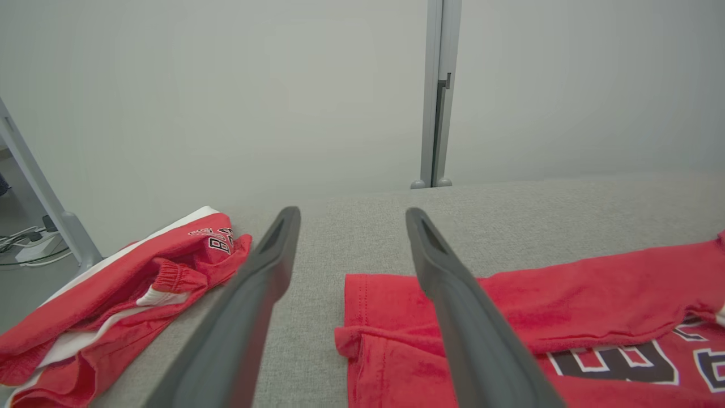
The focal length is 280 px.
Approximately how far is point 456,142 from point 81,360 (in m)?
0.713

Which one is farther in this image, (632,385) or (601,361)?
(601,361)

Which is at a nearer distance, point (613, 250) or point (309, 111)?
point (613, 250)

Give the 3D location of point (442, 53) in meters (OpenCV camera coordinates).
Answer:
(0.176, -0.312, 0.592)

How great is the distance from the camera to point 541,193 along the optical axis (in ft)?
1.279

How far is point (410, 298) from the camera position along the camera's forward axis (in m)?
0.216

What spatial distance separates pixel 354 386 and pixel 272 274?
15.0cm

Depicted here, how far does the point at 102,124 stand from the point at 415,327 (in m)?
0.833

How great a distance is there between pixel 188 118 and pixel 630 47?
1.024 metres

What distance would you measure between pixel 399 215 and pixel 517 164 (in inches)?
20.31

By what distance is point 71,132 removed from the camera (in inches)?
25.05

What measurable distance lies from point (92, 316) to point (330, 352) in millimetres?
209

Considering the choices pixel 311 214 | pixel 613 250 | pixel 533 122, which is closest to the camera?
pixel 613 250

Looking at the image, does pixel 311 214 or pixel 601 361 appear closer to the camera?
pixel 601 361

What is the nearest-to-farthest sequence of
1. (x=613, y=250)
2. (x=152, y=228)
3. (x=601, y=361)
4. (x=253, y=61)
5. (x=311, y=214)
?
(x=601, y=361), (x=613, y=250), (x=311, y=214), (x=253, y=61), (x=152, y=228)

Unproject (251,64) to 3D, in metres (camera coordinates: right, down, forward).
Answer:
(-0.235, -0.285, 0.585)

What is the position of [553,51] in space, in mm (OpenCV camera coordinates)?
(422, -321, 586)

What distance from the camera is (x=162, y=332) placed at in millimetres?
235

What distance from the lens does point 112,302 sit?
23.0 centimetres

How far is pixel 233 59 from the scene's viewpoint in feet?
1.898

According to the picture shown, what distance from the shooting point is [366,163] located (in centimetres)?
70.4

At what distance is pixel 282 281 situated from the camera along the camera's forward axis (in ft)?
0.264

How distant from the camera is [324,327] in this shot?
0.741 feet
